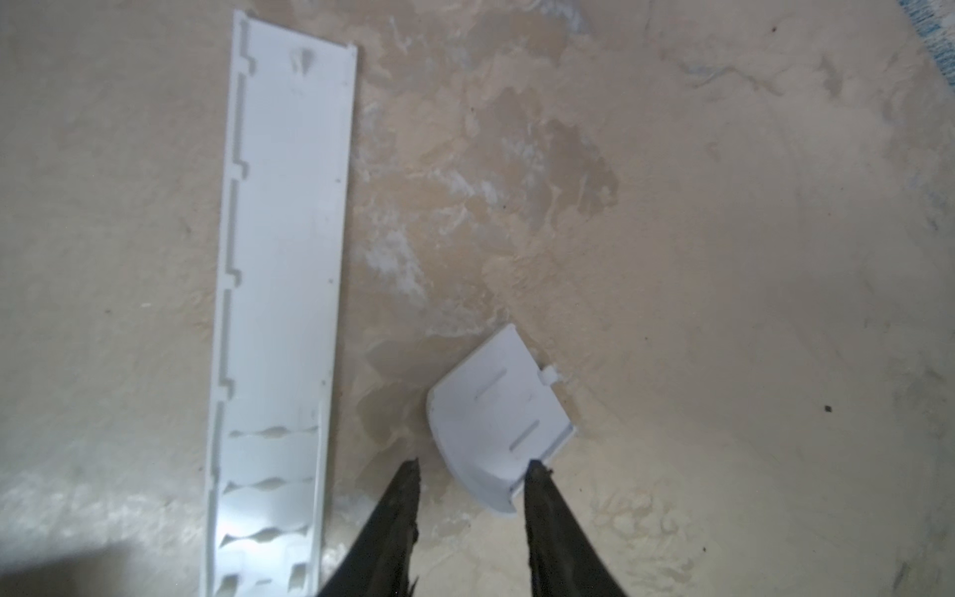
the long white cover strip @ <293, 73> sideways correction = left by 47 mm
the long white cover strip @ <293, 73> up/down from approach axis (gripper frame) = up by 97 mm
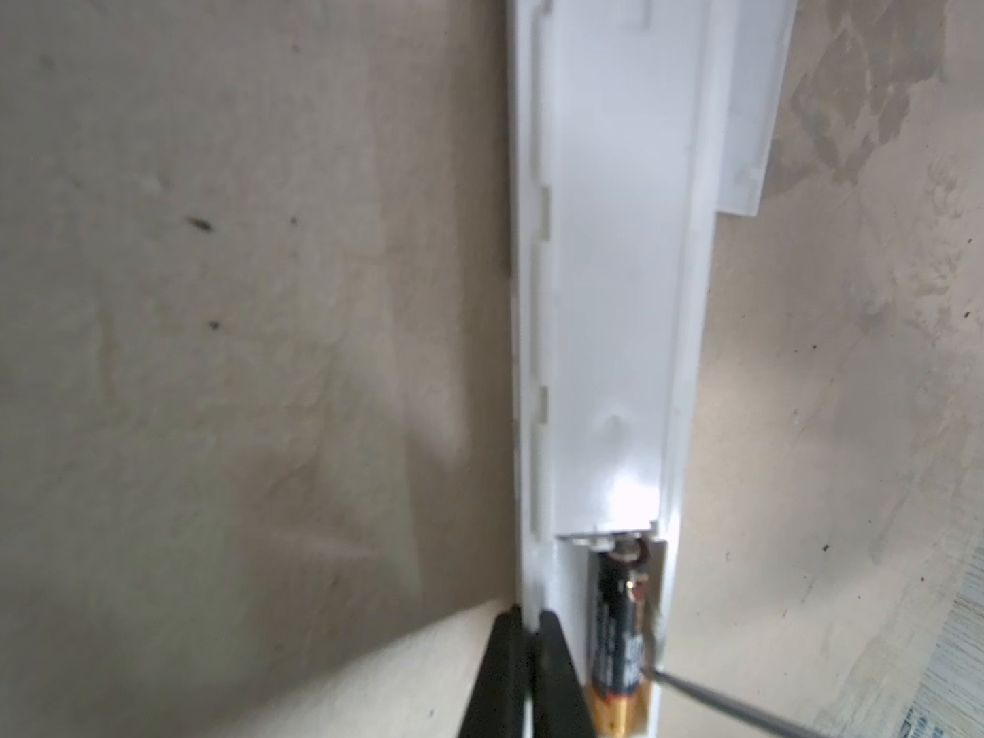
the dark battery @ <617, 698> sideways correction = right by 21 mm
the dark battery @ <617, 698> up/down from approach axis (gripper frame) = down by 16 mm
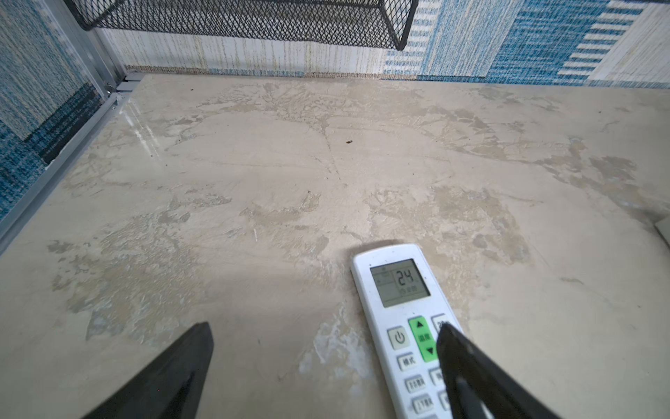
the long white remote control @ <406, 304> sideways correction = right by 57 mm
